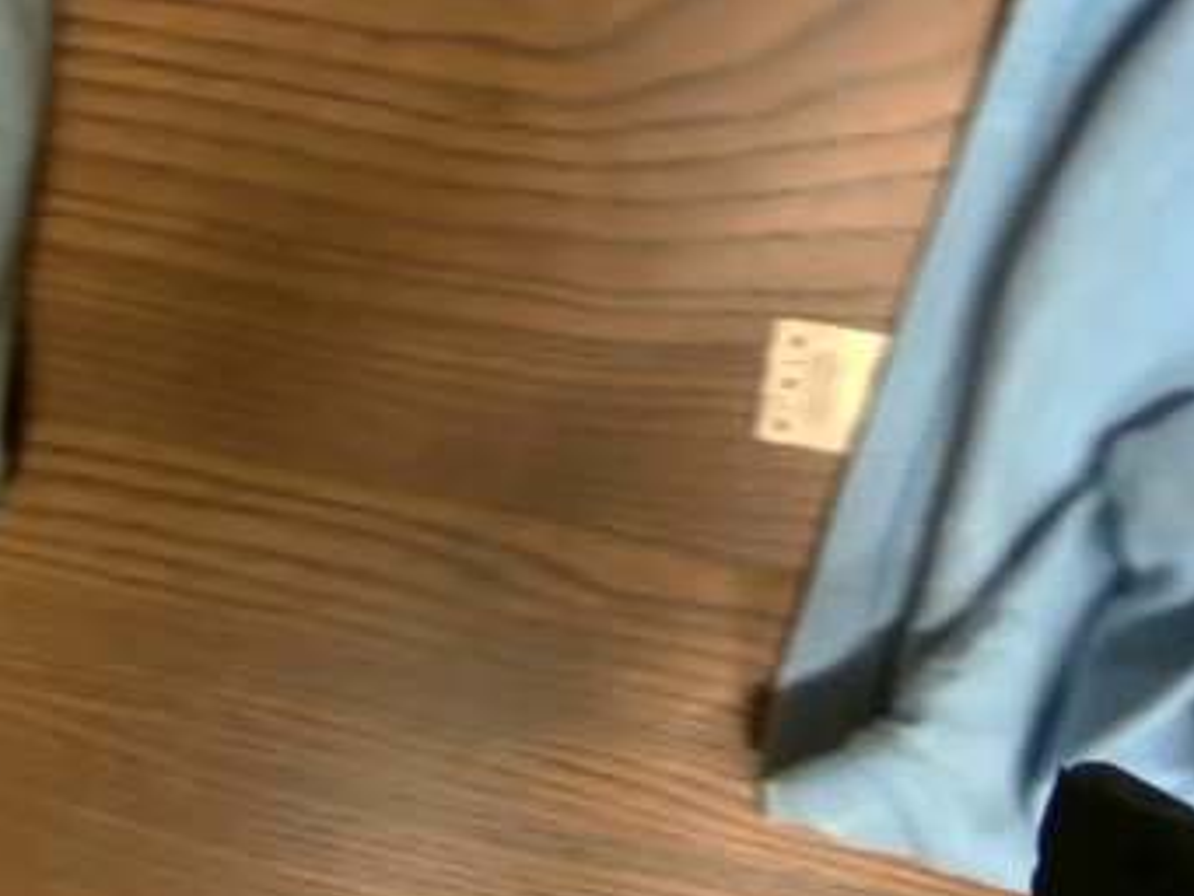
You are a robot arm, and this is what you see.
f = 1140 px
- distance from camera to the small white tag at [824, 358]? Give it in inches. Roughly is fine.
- 9 in, roughly.
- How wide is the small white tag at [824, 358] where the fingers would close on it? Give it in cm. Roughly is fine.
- I'd say 2 cm.
